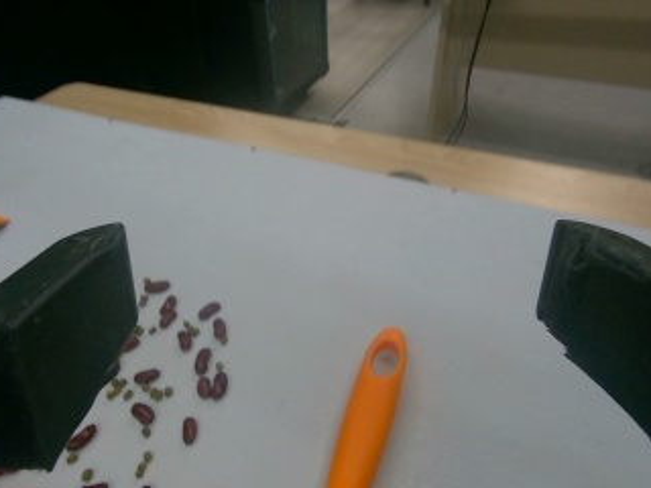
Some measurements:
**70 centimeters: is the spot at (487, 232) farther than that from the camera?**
no

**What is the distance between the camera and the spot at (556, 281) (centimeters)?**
about 8.8 centimeters

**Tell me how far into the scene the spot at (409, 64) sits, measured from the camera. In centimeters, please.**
about 230.3 centimeters

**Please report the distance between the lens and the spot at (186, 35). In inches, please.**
about 53.5 inches

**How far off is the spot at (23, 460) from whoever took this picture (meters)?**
about 0.062 meters

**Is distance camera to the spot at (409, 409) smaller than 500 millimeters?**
yes

